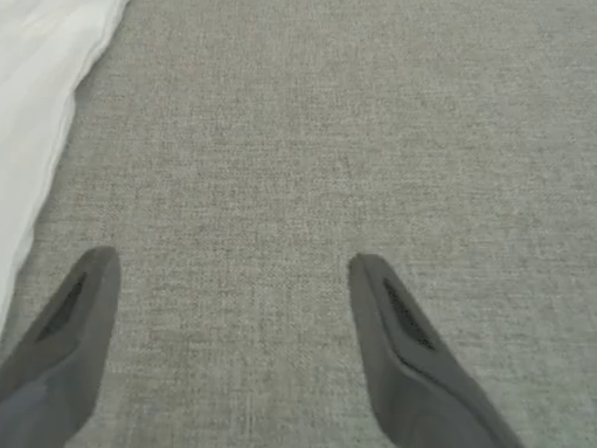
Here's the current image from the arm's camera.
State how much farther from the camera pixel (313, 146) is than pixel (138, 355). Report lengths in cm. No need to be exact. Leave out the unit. 4
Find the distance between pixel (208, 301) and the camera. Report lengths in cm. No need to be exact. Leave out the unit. 14
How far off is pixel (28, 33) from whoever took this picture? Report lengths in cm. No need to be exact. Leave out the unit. 20
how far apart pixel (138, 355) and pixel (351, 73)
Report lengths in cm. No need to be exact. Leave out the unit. 12
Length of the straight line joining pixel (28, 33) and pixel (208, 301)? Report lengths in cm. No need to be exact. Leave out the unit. 14
